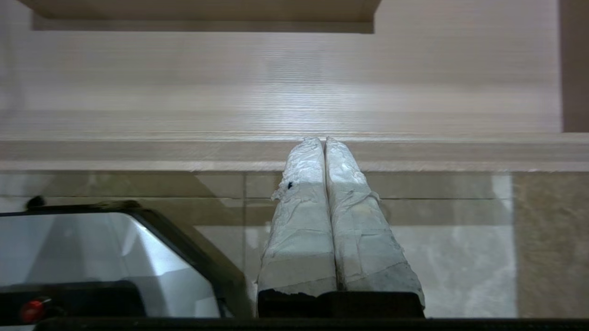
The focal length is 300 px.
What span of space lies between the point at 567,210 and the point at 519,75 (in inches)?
14.68

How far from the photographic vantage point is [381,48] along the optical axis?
38.8 cm

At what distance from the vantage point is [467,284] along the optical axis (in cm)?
62.9

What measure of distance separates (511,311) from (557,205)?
0.797 ft

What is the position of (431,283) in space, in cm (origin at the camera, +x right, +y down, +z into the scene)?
(28.4, 24.4, 62.5)

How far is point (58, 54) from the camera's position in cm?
37.9

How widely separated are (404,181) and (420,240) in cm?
12.5

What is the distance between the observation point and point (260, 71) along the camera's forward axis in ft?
1.27

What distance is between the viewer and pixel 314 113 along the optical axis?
386 millimetres

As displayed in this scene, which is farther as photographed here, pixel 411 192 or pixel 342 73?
pixel 411 192

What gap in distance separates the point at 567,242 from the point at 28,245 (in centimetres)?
90.7

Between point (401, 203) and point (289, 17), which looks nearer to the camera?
point (289, 17)

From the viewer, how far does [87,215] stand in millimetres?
388

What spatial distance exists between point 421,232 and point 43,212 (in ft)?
2.07

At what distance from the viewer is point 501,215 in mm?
636

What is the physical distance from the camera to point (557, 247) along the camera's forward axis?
614 mm

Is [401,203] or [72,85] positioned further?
[401,203]

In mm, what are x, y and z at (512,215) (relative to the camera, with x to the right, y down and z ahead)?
(463, 107, 640)

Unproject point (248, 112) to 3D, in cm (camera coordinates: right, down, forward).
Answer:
(-5.9, -6.6, 38.5)

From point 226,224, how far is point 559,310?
2.345 feet

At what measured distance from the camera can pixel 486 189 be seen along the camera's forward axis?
63.3 cm
